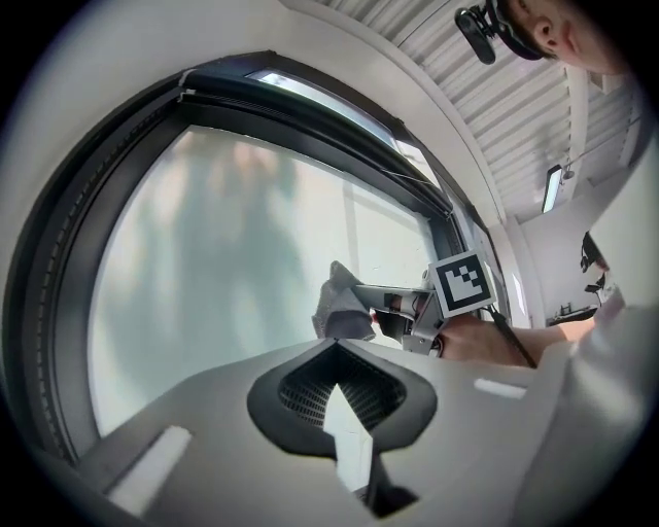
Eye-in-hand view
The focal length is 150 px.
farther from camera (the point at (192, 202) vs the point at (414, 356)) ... The point at (192, 202).
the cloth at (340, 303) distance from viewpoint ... 218 millimetres.
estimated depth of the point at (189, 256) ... 158 millimetres.
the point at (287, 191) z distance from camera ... 265 millimetres.
